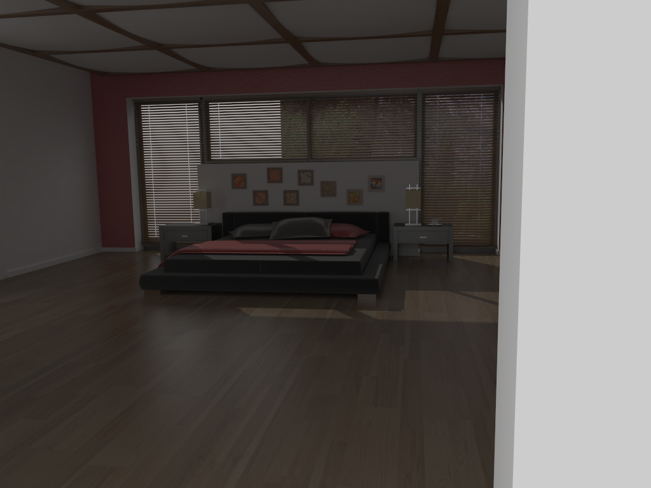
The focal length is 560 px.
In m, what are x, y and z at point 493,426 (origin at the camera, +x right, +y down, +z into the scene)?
(0.74, 0.80, 2.47)

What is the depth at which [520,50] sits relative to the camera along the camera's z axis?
2.84 feet

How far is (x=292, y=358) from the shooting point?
3.40 m

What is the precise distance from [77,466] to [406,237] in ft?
16.5

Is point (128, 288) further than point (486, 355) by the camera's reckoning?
Yes

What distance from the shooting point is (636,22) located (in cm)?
79

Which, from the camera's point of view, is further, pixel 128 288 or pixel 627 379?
pixel 128 288

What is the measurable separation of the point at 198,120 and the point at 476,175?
12.4 feet

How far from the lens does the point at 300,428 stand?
2.48 metres

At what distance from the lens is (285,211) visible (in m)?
7.37

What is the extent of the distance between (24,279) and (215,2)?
3.68m

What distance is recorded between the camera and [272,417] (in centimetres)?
260

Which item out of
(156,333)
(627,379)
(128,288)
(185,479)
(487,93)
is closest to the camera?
(627,379)

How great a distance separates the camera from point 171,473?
2132 millimetres

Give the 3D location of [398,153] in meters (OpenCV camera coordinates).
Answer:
(0.95, -1.18, 7.32)

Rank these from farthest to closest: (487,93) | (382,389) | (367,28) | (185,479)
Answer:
(487,93), (367,28), (382,389), (185,479)

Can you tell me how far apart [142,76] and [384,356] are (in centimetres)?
576

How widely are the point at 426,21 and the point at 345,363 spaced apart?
123 inches

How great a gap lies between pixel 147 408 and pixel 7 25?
3.75 metres

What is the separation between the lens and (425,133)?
724cm

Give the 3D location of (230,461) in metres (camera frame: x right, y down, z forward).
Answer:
(-0.37, 0.85, 2.21)

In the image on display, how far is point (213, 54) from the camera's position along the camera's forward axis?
6.02m

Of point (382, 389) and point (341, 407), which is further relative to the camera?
point (382, 389)
